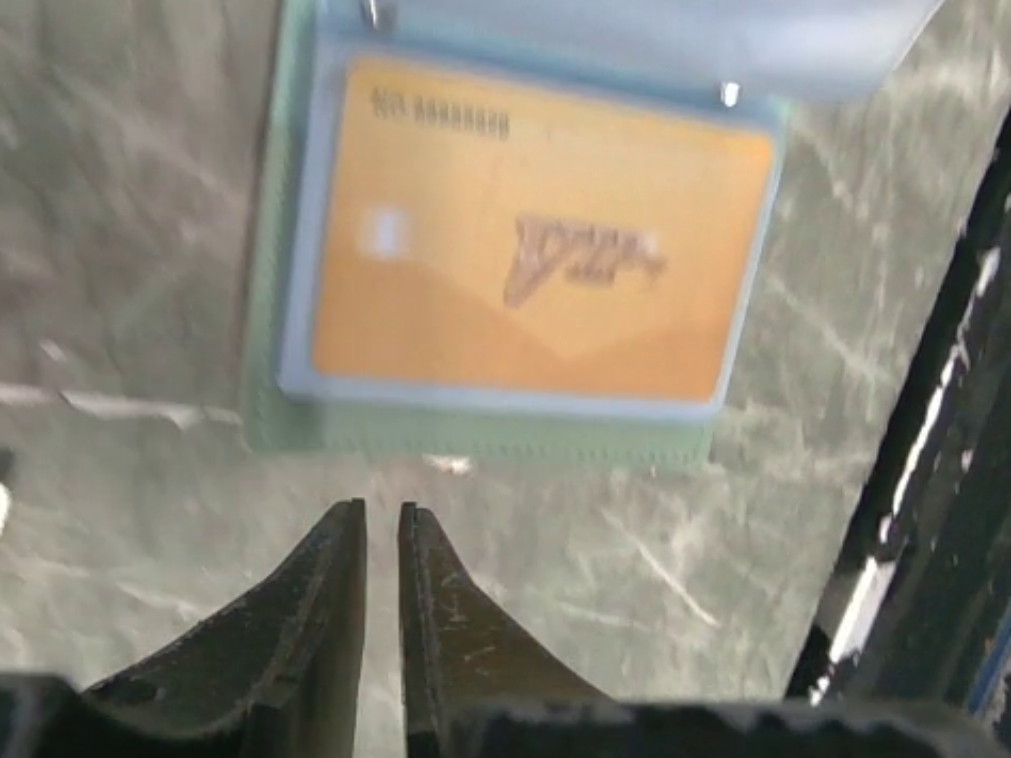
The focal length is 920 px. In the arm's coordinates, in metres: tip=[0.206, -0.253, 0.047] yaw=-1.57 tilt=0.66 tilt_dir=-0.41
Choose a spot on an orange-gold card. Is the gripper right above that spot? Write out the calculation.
Orange-gold card: pixel (544, 214)
Where the gripper would land: (334, 452)
Gap right in the picture ≈ 0.039 m
Gap up in the picture ≈ 0.047 m
Picture right, in the arm's axes = (cos(yaw), sin(yaw)) = (cos(-1.57), sin(-1.57)) = (0.001, -1.000)
Picture up, in the arm's axes = (-sin(yaw), cos(yaw)) = (1.000, 0.001)
Move = gap right · picture right + gap up · picture up = 0.039 · (0.001, -1.000) + 0.047 · (1.000, 0.001) = (0.047, -0.039) m
Goal = tip + move = (0.206, -0.253) + (0.047, -0.039) = (0.253, -0.292) m
Length of the move = √(0.047² + (-0.039)²) = 0.061 m
Lined up (within 0.02 m)? 0.061 ≥ 0.02, so no
